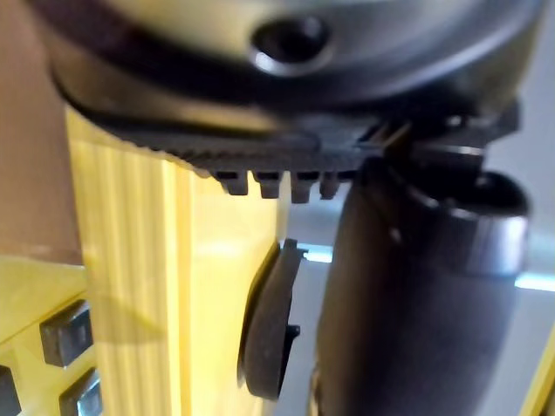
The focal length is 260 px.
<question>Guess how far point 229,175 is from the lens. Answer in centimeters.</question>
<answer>Point 229,175 is at a depth of 10.2 cm.</answer>
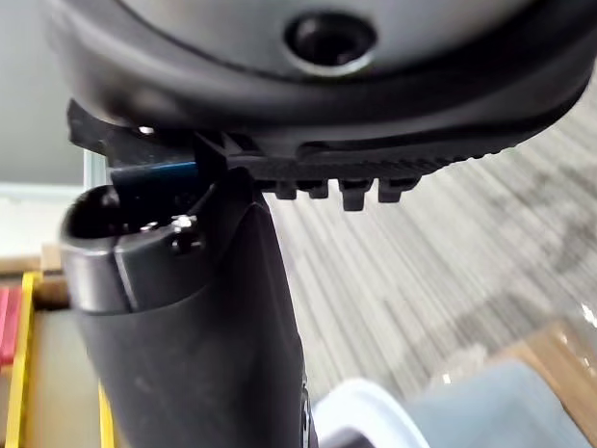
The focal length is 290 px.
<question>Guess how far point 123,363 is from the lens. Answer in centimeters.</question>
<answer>Point 123,363 is at a depth of 5.4 cm.</answer>
